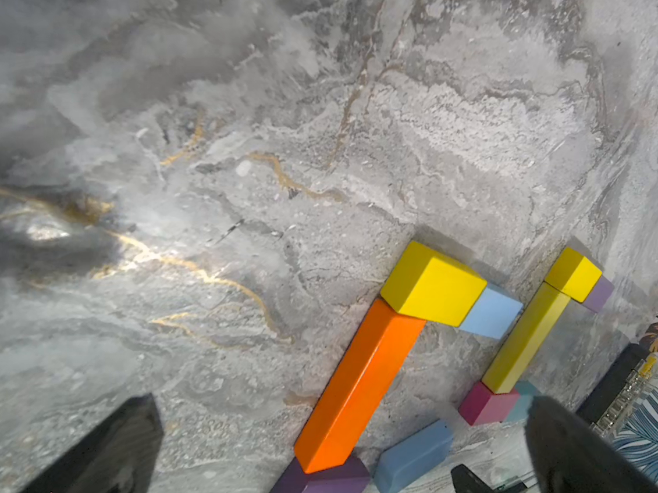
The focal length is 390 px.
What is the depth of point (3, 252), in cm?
9.7
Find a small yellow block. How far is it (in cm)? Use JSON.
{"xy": [573, 275], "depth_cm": 28.8}
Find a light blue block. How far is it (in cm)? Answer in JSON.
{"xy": [418, 454], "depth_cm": 27.5}
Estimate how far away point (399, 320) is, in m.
0.18
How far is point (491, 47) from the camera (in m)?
0.16
